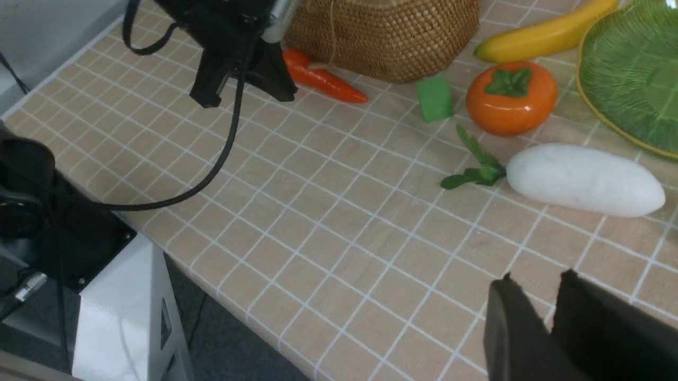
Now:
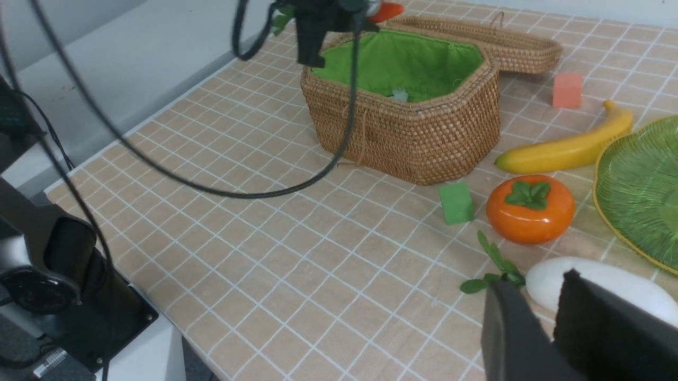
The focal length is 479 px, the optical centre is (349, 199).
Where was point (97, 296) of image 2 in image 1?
[67, 218]
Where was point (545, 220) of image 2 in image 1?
[527, 108]
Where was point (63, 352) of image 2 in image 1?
[43, 275]
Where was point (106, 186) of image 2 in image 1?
[66, 107]
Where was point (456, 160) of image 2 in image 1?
[433, 52]
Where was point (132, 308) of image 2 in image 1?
[109, 228]
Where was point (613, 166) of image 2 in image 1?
[597, 48]
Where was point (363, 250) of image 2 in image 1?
[340, 154]
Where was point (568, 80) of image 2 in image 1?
out of view
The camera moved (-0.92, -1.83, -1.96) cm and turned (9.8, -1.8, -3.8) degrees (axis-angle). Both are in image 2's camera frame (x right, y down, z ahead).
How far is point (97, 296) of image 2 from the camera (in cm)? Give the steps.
Match in image 1: (67, 218)
Lens distortion: small
Without the rotation = (67, 218) rotated by (-9.8, 1.8, 3.8) degrees = (79, 282)
Parallax in x = 79 − 97 = -18 px
Pixels from centre = 79 − 349 = -270 px
Depth = (focal length × move right − pixels from centre × move ahead) ÷ parallax = (479 × (-0.92) − (-270) × (-1.96)) ÷ (-18) = (-440.68 − 529.2) ÷ (-18) = -969.88 ÷ (-18) = 53.9 cm
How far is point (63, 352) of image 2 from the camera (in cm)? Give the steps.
Match in image 1: (43, 275)
Lens distortion: small
Without the rotation = (43, 275) rotated by (-9.8, 1.8, 3.8) degrees = (45, 339)
Parallax in x = 45 − 63 = -18 px
Pixels from centre = 45 − 349 = -304 px
Depth = (focal length × move right − pixels from centre × move ahead) ÷ parallax = (479 × (-0.92) − (-304) × (-1.96)) ÷ (-18) = (-440.68 − 595.84) ÷ (-18) = -1036.52 ÷ (-18) = 57.6 cm
